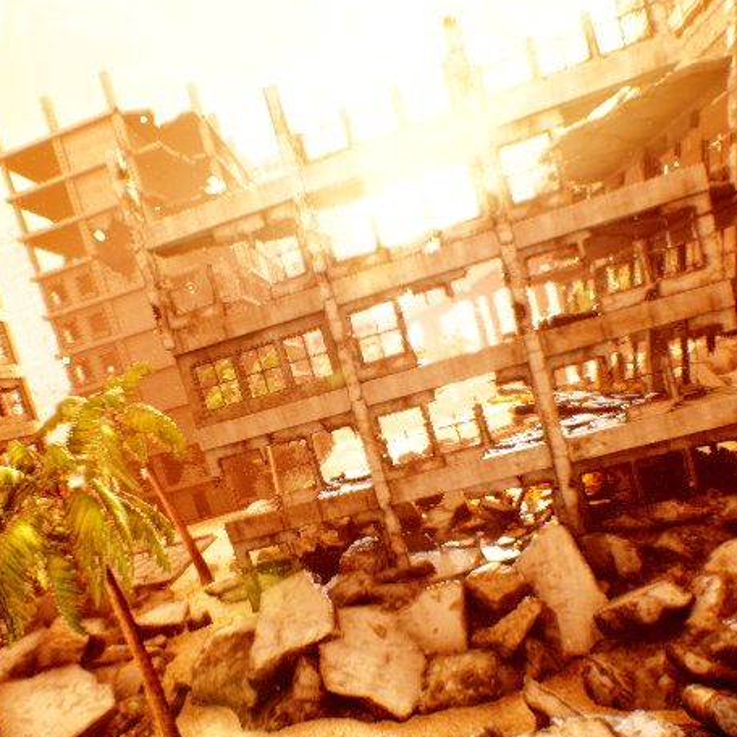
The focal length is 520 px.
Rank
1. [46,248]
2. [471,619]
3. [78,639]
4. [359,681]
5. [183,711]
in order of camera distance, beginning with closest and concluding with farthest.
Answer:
[359,681] → [471,619] → [183,711] → [78,639] → [46,248]

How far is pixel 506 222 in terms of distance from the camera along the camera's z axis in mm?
14781

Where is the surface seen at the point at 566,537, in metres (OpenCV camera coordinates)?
(5.06, 4.44, 13.56)

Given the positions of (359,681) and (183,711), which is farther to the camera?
(183,711)

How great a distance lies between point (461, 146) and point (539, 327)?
5712mm

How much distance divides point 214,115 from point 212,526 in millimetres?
36371

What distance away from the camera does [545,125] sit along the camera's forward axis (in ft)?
48.7

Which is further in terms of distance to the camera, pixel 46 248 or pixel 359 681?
pixel 46 248

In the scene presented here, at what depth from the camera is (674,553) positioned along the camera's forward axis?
42.7 ft

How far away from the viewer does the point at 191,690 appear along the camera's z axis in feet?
45.2

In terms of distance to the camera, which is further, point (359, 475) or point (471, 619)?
point (359, 475)

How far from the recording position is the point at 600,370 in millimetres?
24785

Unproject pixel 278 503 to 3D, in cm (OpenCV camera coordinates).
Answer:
(-299, 446, 1636)

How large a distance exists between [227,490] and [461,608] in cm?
2927

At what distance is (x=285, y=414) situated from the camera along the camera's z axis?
49.6 feet

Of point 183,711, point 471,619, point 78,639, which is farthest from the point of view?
point 78,639

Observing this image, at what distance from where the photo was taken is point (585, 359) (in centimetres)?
1486

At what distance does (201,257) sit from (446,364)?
3611 cm

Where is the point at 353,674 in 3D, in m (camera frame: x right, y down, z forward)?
(-0.38, 7.13, 11.34)

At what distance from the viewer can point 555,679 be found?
1096cm

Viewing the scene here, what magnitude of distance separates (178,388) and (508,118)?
102ft

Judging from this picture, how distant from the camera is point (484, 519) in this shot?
62.5 ft

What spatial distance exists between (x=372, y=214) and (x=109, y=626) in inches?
681
